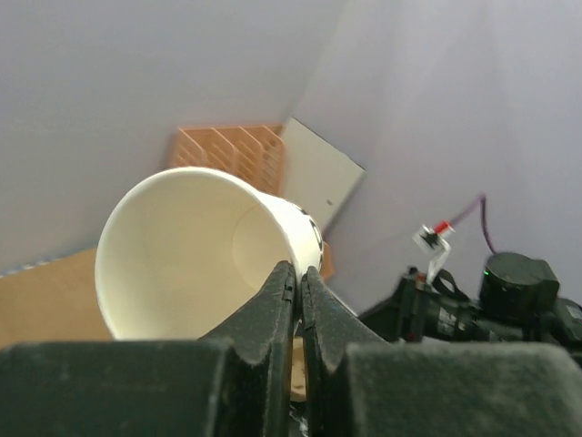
the spot at (x=125, y=145) or the spot at (x=338, y=76) farther away ... the spot at (x=338, y=76)
true distance the spot at (x=313, y=267) to the spot at (x=507, y=283) ... 0.339 m
the spot at (x=541, y=58) depth estimate ... 0.671 m
distance camera to the spot at (x=62, y=41) ... 0.518 m
the spot at (x=507, y=283) distance to camera ... 0.394 m
the spot at (x=313, y=267) distance from lens ... 0.136 m
the spot at (x=139, y=203) distance from viewpoint ... 0.150 m
